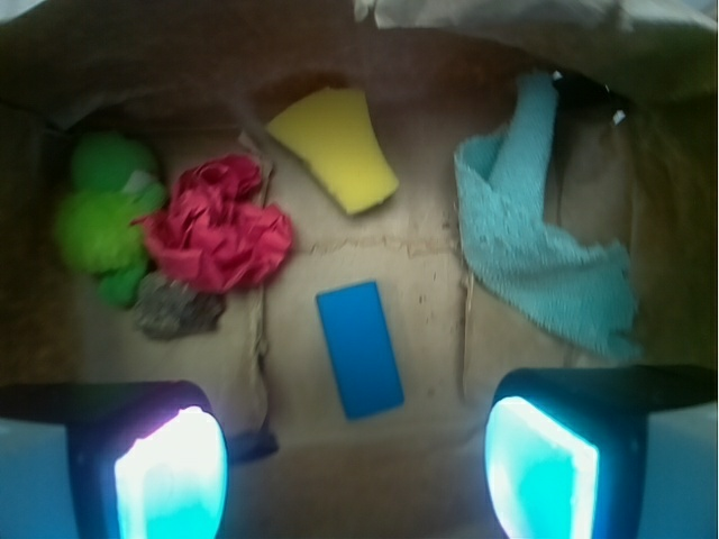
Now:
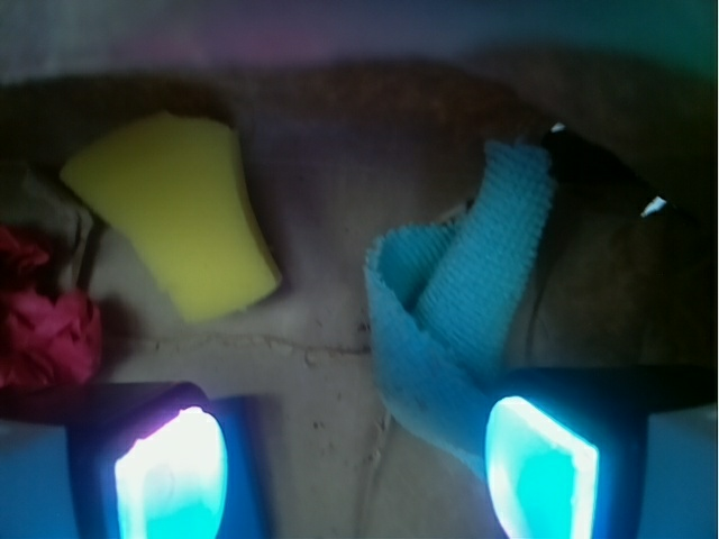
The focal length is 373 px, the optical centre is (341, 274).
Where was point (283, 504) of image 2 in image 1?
[405, 354]
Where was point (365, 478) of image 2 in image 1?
[459, 330]
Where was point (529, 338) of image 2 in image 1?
[558, 219]
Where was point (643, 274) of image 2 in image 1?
[623, 159]
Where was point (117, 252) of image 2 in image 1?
[281, 190]
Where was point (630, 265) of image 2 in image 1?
[615, 155]
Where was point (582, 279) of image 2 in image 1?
[586, 171]
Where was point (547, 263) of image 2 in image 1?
[562, 165]
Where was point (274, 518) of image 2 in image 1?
[399, 365]
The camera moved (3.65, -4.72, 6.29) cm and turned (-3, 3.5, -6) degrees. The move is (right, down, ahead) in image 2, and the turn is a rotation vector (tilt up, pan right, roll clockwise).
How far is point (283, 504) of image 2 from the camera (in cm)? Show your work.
In image 1: (405, 354)
Lens distortion: too large to triangulate
Estimated depth ≈ 12.5 cm
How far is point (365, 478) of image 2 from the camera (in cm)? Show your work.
In image 1: (459, 330)
Lens distortion: small
Corrected for the turn = (459, 330) rotated by (3, -3.5, 6) degrees = (428, 320)
Disparity in y = 320 - 478 = -158 px
Pixels from centre = 320 - 274 = 46 px
Depth = (focal length * move down - pixels from centre * move ahead) / disparity = (373 * (-4.72) - 46 * 6.29) / (-158) = (-1760.56 - 289.34) / (-158) = -2049.9 / (-158) = 13.0 cm
